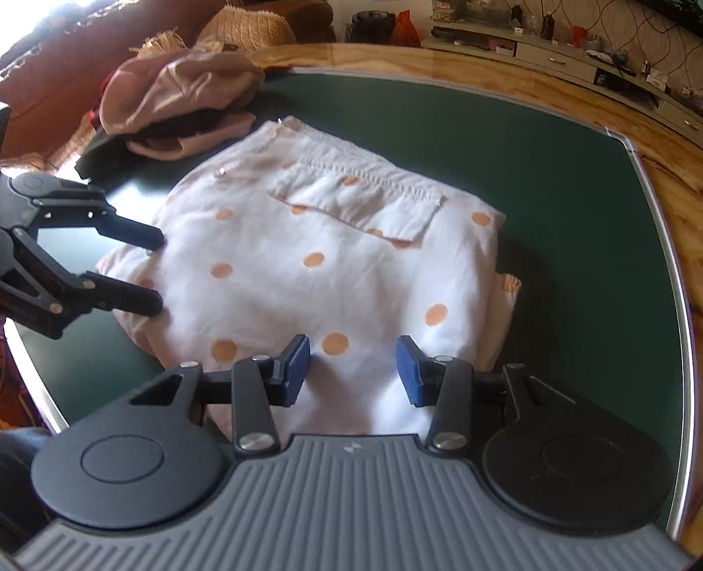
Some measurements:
distance from camera to the point at [501, 367]: 166 millimetres
the point at [151, 106] distance from lens: 327 millimetres
the point at [510, 378] depth: 83 millimetres
the point at [151, 106] distance from the point at [501, 367]: 467 millimetres
